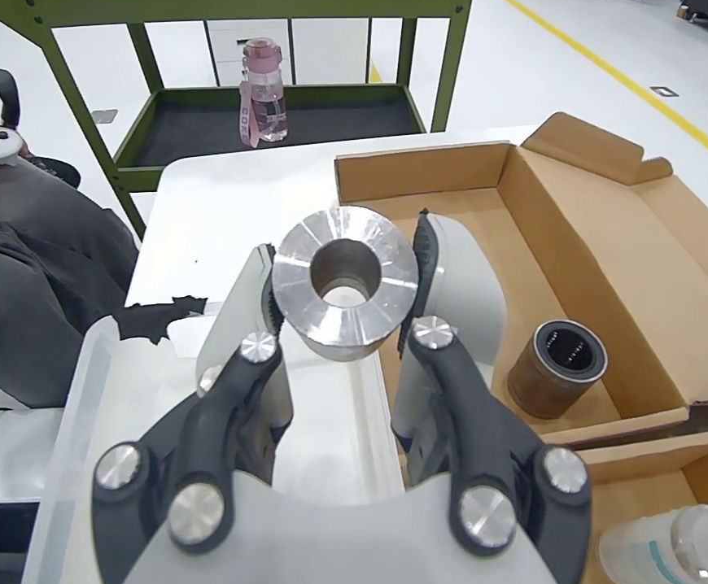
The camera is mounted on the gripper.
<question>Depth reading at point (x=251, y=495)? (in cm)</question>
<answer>6.5</answer>
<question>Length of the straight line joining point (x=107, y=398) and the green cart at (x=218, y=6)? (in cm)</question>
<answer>54.4</answer>
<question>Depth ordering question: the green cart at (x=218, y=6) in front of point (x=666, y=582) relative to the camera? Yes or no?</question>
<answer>No</answer>
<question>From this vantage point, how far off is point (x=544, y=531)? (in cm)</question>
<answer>6.5</answer>
